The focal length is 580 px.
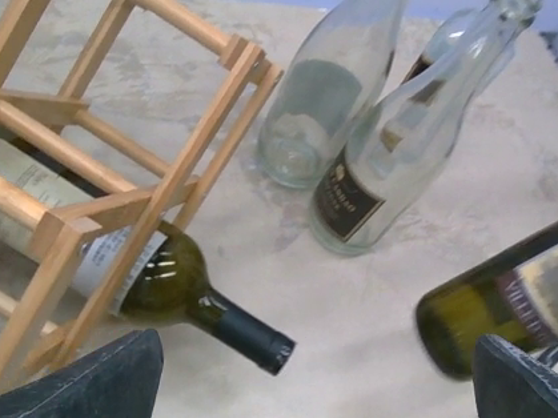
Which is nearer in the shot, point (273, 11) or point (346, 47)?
point (346, 47)

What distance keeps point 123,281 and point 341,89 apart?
24.3 cm

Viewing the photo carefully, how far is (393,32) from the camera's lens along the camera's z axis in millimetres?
454

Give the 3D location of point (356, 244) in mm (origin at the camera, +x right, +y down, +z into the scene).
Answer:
(76, 34, 552)

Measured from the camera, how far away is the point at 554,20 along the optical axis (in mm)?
938

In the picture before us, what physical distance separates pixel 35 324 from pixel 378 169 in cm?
29.5

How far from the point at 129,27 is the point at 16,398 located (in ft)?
1.974

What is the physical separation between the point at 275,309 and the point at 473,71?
267 millimetres

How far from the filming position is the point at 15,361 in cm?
25.9

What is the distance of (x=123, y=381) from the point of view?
0.123 m

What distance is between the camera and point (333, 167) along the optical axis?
0.527 metres

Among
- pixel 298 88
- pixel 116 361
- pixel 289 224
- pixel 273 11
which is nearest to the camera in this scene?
pixel 116 361

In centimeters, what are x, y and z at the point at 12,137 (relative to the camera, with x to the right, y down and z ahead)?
(-17.7, -4.7, 41.0)

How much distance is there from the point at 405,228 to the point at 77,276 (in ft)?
1.195

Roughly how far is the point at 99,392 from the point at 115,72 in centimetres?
54.1

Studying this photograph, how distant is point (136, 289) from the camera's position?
38.9 cm

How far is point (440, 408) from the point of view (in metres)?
0.520

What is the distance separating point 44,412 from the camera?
9.2 cm

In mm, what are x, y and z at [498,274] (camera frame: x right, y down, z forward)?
(148, 44, 372)

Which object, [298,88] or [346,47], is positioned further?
[298,88]

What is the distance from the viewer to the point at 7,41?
345 millimetres

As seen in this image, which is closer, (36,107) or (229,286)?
(36,107)

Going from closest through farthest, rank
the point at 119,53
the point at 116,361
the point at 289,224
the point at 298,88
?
the point at 116,361 < the point at 298,88 < the point at 289,224 < the point at 119,53
